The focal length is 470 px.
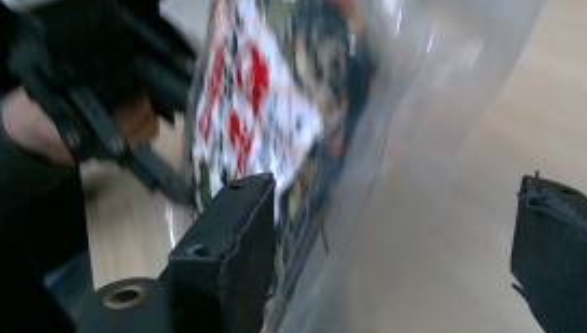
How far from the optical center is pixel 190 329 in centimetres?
7.4

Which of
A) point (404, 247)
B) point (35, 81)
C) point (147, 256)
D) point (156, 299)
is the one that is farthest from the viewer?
point (147, 256)

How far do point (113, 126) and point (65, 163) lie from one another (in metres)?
0.135

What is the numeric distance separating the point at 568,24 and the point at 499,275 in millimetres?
197

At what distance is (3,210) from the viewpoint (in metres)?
0.391

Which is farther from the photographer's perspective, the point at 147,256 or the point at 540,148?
the point at 147,256

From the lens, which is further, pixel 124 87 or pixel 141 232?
pixel 141 232

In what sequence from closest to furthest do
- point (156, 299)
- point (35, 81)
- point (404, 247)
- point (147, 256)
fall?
point (156, 299)
point (404, 247)
point (35, 81)
point (147, 256)

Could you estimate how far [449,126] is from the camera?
0.890ft

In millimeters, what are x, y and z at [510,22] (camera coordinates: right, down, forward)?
(151, -100, 312)

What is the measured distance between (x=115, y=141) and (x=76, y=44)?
0.205ft

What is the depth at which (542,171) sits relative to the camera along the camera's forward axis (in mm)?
226

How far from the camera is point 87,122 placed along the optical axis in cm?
26.3

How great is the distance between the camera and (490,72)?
0.285 m

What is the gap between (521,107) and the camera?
10.40 inches

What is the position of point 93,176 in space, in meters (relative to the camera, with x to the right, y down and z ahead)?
(-0.186, 0.009, 0.467)

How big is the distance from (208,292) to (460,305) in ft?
0.520

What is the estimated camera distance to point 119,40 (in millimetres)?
287

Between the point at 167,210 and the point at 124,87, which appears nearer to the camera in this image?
the point at 124,87

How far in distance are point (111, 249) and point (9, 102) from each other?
0.123 meters

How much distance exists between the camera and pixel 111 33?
0.282 m

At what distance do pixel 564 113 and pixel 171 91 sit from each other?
224mm

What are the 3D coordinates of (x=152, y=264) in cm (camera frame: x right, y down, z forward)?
(-9.3, 6.6, 32.4)
